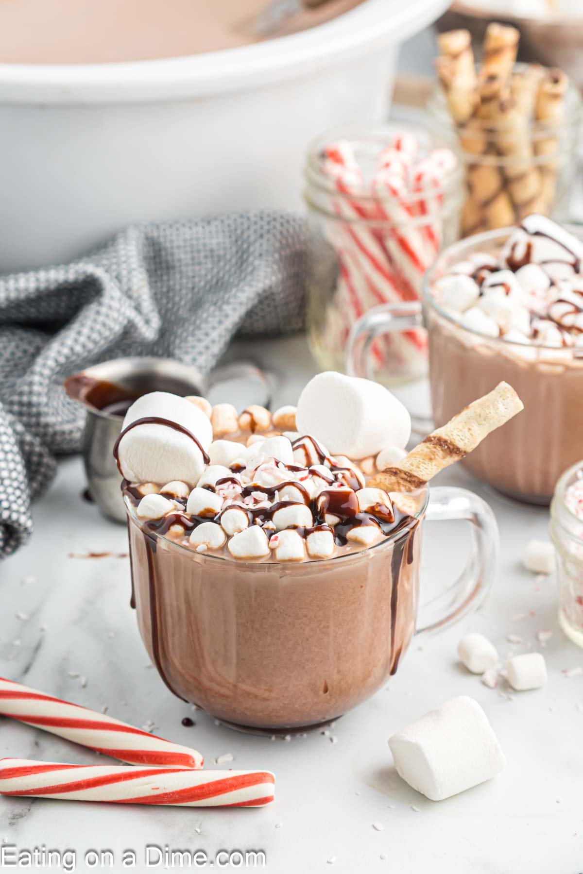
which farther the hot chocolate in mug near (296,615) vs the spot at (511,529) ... the spot at (511,529)
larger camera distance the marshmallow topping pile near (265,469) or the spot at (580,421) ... the spot at (580,421)
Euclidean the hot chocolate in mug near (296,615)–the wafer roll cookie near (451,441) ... 3.3 inches
